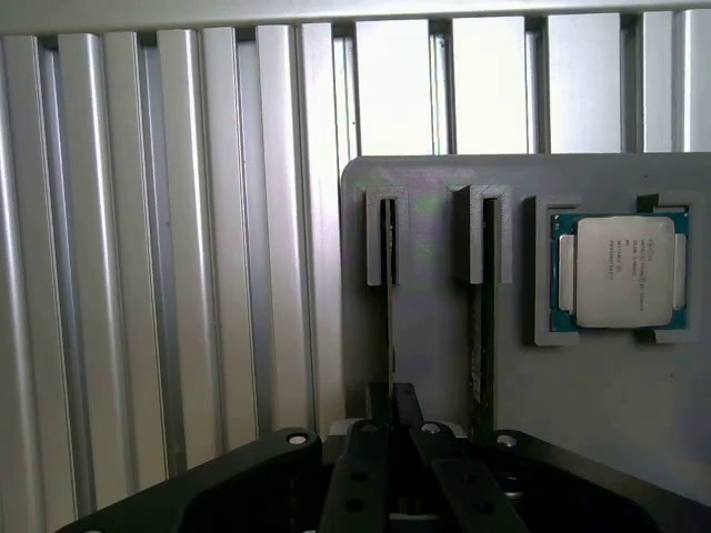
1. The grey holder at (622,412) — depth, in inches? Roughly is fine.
About 7 in
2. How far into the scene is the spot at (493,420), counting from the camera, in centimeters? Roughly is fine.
About 16 cm
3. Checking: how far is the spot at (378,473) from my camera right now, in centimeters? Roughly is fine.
About 9 cm
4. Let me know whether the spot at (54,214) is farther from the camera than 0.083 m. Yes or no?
Yes
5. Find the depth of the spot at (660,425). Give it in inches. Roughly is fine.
About 7 in
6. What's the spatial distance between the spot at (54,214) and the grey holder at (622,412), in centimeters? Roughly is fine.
About 25 cm
